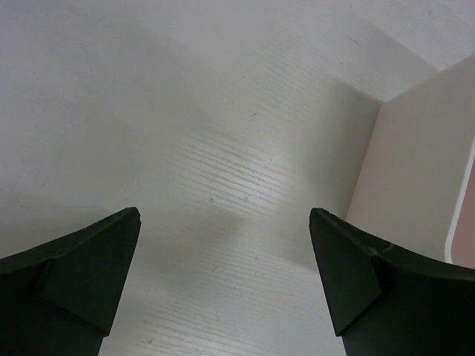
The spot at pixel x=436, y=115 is 65 mm above the table.
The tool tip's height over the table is 45 mm.
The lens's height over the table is 189 mm.
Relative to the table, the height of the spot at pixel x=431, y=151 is 68 mm.
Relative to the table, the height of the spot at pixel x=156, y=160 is 0 mm.
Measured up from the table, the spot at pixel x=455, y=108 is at 77 mm.
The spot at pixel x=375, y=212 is 34 mm above the table.
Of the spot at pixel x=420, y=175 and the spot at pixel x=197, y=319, the spot at pixel x=197, y=319 is lower.
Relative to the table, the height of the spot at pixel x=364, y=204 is 19 mm.
